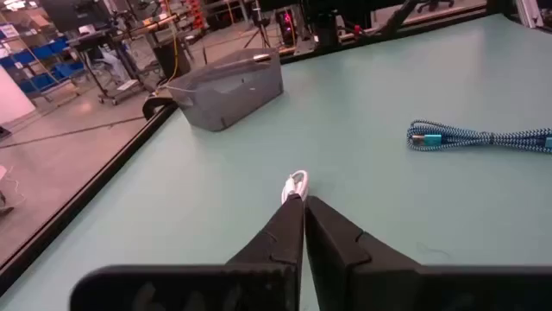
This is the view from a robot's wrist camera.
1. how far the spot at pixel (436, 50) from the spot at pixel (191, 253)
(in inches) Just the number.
23.8
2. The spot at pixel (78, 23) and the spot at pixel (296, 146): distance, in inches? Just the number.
172.5
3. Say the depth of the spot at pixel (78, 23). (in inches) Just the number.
139.0
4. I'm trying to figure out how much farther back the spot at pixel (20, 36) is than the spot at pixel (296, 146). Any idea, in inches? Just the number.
146.8
